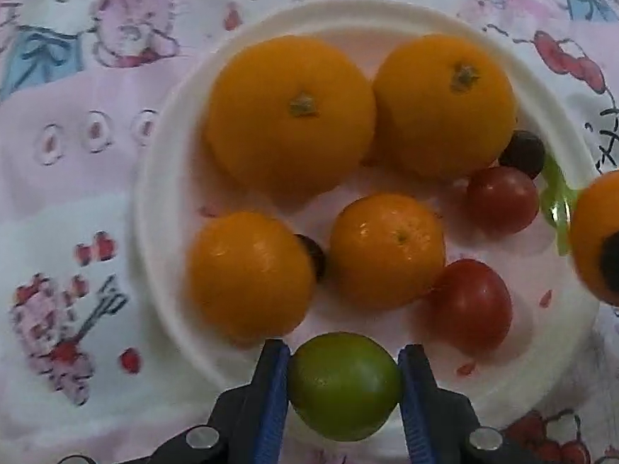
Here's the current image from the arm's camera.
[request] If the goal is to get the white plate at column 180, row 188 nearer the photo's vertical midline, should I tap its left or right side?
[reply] left
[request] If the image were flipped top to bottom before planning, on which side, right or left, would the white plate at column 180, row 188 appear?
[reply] left
